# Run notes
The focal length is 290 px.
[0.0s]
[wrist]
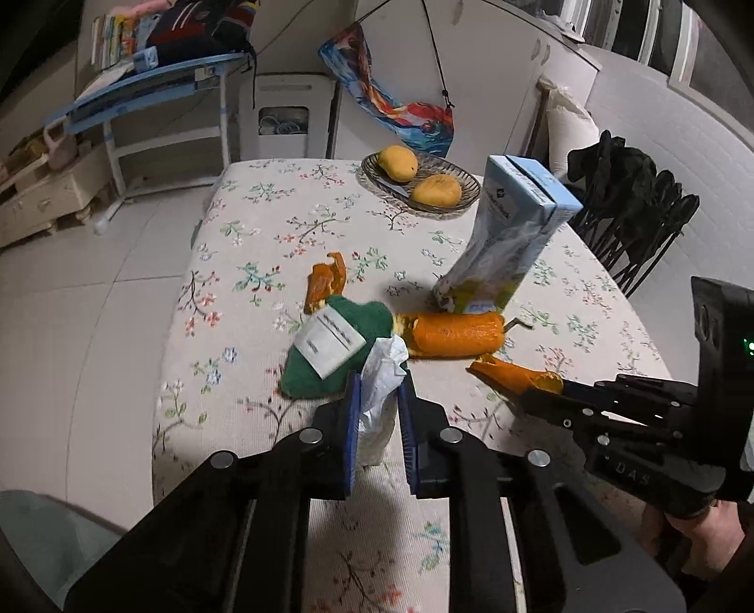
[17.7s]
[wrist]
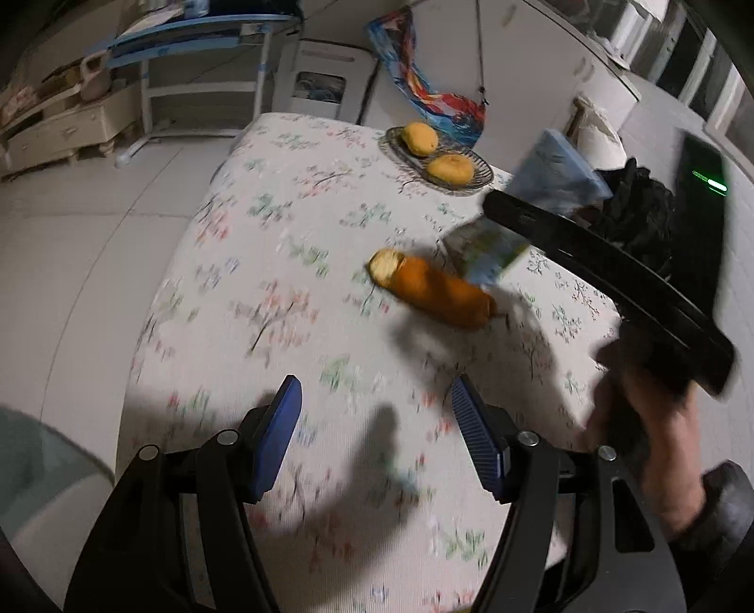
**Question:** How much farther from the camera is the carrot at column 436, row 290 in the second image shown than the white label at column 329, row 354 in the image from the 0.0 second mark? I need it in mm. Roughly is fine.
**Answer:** 45 millimeters

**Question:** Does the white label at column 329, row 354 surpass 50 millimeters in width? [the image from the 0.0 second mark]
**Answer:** nope

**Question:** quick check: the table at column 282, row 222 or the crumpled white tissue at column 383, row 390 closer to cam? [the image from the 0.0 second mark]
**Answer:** the crumpled white tissue

